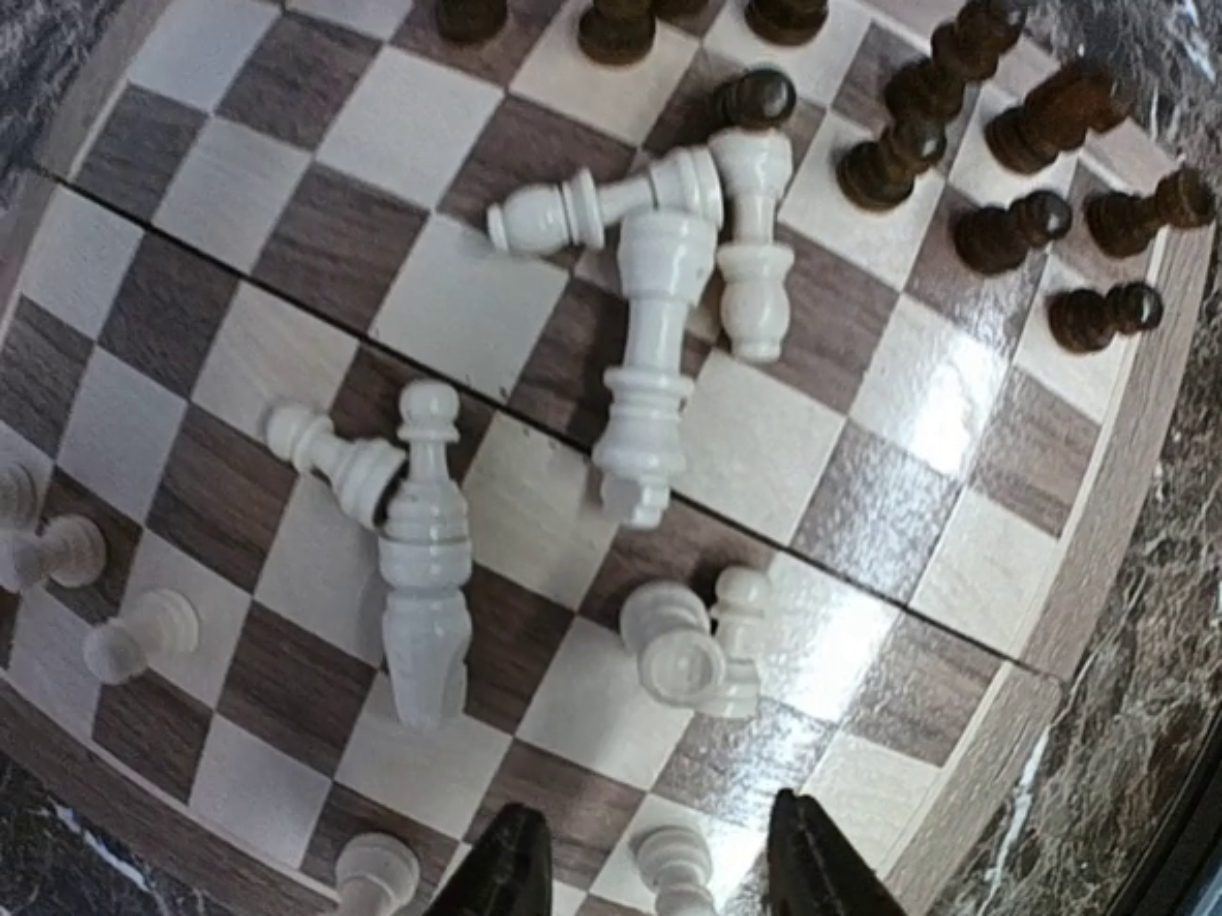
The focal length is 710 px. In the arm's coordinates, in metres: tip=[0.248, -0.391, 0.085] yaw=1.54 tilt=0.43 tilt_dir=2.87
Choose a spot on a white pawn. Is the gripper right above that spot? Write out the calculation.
White pawn: pixel (158, 627)
Going straight down, the gripper lands at: (635, 724)
Error right in the image: about -0.097 m
Error up in the image: about 0.022 m
Image right, in the arm's axes = (cos(yaw), sin(yaw)) = (cos(1.54), sin(1.54)) = (0.031, 1.000)
Image up, in the arm's axes = (-sin(yaw), cos(yaw)) = (-1.000, 0.031)
Move = error right * image right + error up * image up = -0.097 * (0.031, 1.000) + 0.022 * (-1.000, 0.031) = (-0.025, -0.096) m
New position = tip + move = (0.248, -0.391) + (-0.025, -0.096) = (0.223, -0.487) m
Distance to move = sqrt((-0.025)^2 + (-0.096)^2) = 0.099 m
Lined up (within 0.02 m)? 0.099 >= 0.02, so no
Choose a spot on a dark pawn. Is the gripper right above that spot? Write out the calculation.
Dark pawn: pixel (995, 236)
Going straight down, the gripper lands at: (635, 724)
Error right in the image: about 0.074 m
Error up in the image: about 0.098 m
Image right, in the arm's axes = (cos(yaw), sin(yaw)) = (cos(1.54), sin(1.54)) = (0.031, 1.000)
Image up, in the arm's axes = (-sin(yaw), cos(yaw)) = (-1.000, 0.031)
Move = error right * image right + error up * image up = 0.074 * (0.031, 1.000) + 0.098 * (-1.000, 0.031) = (-0.096, 0.077) m
New position = tip + move = (0.248, -0.391) + (-0.096, 0.077) = (0.152, -0.314) m
Distance to move = sqrt((-0.096)^2 + 0.077^2) = 0.123 m
Lined up (within 0.02 m)? 0.123 >= 0.02, so no
